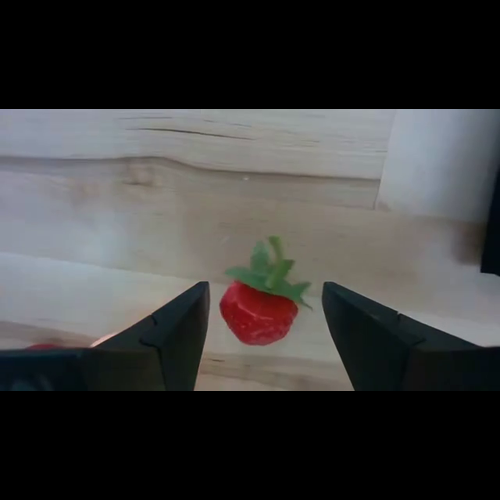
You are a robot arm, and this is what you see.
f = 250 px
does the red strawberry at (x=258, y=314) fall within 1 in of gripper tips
yes
